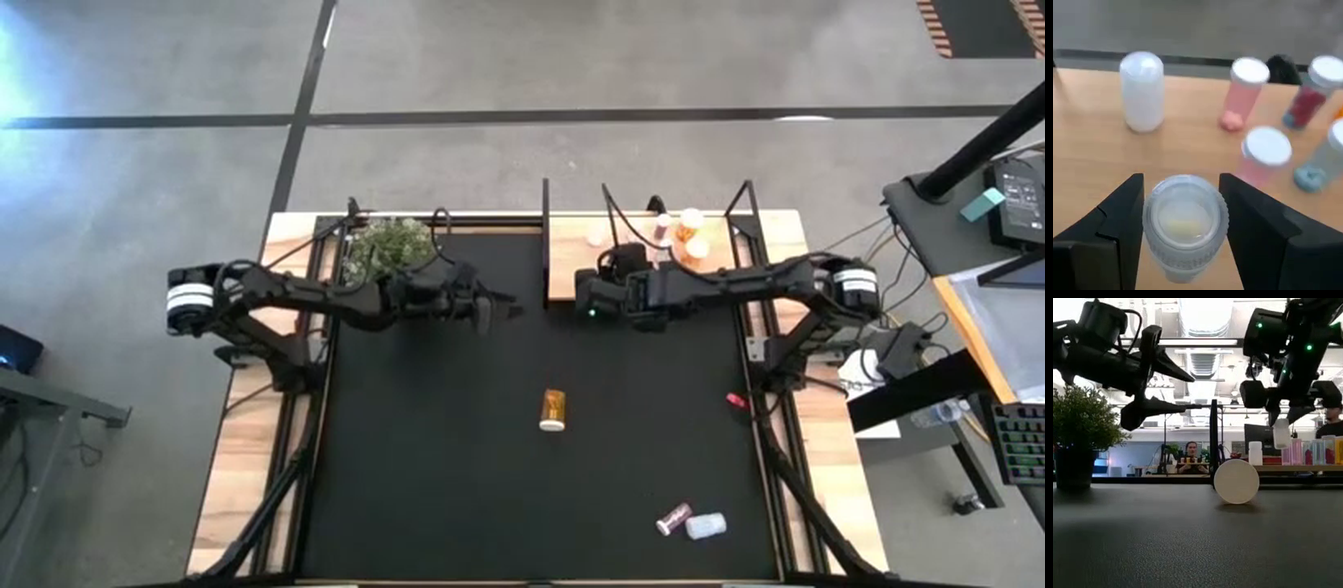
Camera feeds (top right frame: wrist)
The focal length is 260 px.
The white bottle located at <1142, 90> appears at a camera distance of 7 inches.
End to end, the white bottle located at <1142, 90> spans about 3 inches.
